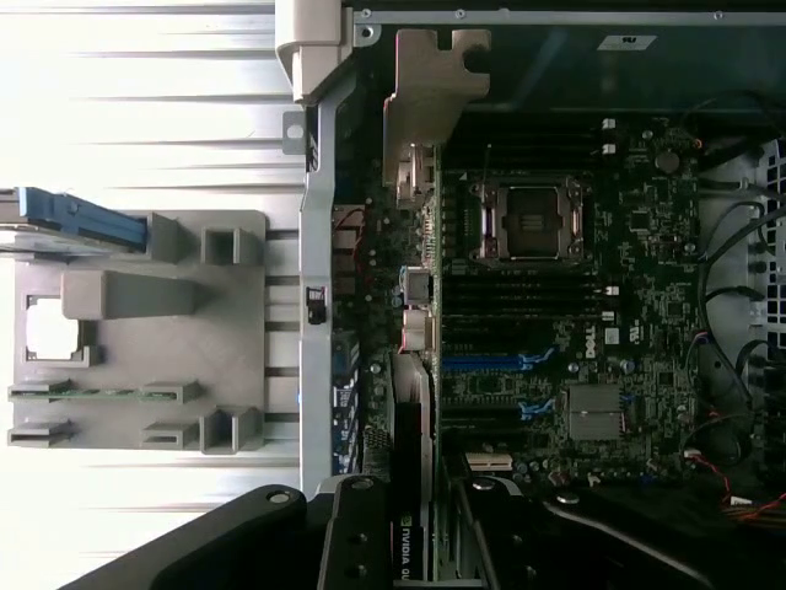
Measured across, the CPU socket comes to 8.3 cm.
The image puts the CPU socket at a depth of 40.0 cm.
